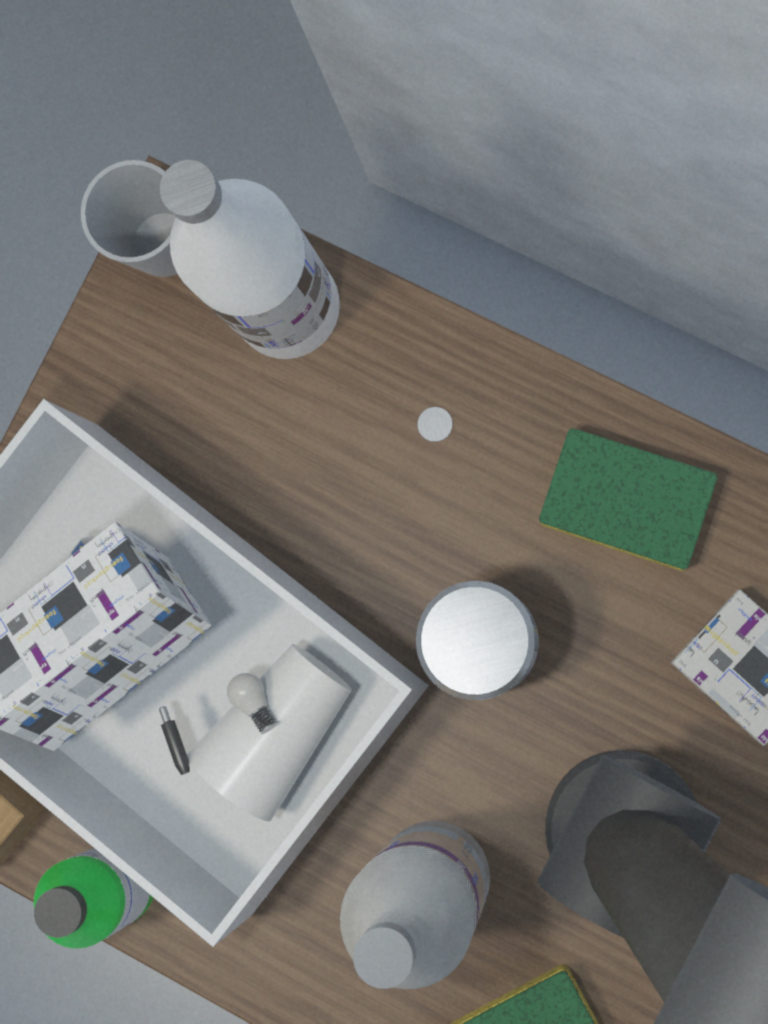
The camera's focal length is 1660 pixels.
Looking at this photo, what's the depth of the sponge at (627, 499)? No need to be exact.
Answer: It's about 1106 mm away.
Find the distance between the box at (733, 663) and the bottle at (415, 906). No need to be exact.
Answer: Close to 308 mm.
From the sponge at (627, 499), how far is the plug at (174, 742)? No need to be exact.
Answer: About 340 mm, straight-line.
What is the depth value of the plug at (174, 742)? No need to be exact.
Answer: I'd say 1088 mm.
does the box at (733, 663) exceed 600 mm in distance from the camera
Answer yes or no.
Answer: Yes
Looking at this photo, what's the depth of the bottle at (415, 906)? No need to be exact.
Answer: 897 mm.
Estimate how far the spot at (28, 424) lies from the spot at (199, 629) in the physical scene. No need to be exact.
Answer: Roughly 172 mm in a straight line.
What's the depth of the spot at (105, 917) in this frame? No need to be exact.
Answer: 1049 mm or so.
